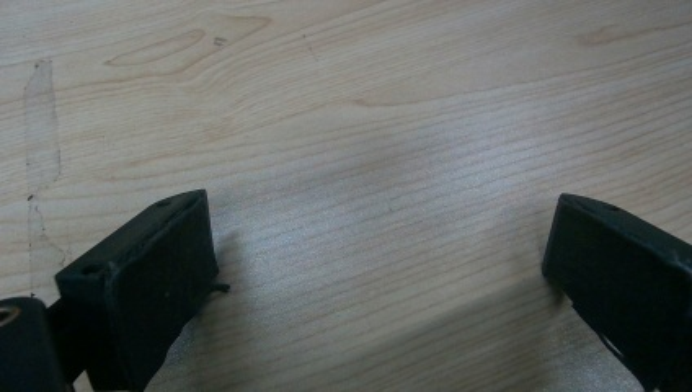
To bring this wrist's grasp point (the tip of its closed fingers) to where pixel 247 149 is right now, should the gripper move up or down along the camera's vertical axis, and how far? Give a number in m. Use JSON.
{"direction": "up", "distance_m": 0.027}

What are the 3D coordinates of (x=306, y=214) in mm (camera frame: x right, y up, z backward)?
(-15, -7, -136)

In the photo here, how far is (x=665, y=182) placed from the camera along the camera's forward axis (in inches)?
5.48

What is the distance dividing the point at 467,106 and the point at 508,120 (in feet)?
0.06

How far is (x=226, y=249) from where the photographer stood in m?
0.13

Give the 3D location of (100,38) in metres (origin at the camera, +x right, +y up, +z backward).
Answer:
(-0.117, 0.075, -0.167)

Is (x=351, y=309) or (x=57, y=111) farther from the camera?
(x=57, y=111)

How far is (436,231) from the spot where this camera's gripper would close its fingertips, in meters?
0.03

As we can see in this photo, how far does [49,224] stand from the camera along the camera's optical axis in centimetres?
13.5

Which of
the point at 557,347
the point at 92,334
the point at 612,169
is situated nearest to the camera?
the point at 92,334

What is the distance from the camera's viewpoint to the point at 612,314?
78mm

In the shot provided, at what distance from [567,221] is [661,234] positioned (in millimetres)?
19

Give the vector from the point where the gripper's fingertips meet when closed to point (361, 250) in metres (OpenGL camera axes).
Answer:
(-0.004, -0.013, -0.017)

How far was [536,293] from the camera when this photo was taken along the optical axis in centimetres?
12.5

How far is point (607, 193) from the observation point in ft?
0.45

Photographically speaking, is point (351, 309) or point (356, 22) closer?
point (351, 309)

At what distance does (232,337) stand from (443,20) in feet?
0.54

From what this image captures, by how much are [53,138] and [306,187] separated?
0.362ft

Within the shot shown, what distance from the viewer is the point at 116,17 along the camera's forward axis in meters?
0.17

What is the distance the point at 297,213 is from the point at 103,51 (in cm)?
12.3

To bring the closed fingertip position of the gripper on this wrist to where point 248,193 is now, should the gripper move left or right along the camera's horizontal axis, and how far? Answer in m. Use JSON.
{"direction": "left", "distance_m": 0.048}

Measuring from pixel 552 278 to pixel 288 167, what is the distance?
0.325 feet

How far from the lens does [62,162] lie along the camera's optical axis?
144 millimetres

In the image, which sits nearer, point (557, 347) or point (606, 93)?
point (557, 347)

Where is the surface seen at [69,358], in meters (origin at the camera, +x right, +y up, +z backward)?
(-0.048, -0.028, -0.061)

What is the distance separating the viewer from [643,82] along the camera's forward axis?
0.510 feet

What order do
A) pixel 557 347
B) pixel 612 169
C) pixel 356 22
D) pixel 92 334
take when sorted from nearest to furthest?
1. pixel 92 334
2. pixel 557 347
3. pixel 612 169
4. pixel 356 22
